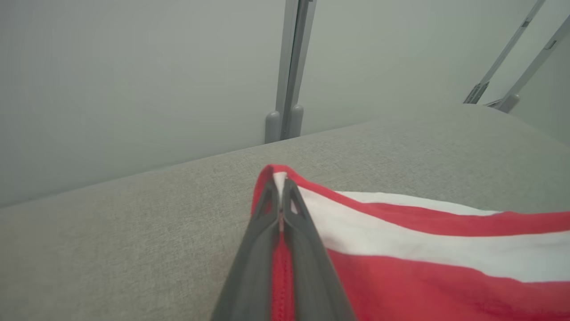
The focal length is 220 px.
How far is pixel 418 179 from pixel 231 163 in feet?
0.71

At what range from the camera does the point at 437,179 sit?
0.838 feet

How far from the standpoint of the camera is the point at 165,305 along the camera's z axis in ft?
0.44

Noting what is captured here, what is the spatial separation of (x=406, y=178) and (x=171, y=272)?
0.820 feet

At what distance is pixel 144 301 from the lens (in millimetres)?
134

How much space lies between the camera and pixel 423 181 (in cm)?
25.2

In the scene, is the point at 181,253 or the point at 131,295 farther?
the point at 181,253

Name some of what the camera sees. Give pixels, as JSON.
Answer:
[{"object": "grey metal post", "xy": [289, 89]}]

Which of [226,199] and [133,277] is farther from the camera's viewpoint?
[226,199]

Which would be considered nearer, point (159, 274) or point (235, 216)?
point (159, 274)

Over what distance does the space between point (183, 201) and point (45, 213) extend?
4.45 inches

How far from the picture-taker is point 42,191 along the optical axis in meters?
0.33

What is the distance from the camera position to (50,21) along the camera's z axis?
208 millimetres

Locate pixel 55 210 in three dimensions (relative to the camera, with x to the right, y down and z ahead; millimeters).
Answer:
(-196, 34, 177)

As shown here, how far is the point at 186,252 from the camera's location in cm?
16.1

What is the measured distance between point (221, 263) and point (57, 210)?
0.15 m

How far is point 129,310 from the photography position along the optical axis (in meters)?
0.13

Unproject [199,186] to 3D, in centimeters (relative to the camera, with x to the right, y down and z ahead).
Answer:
(-8.4, 1.5, 21.3)
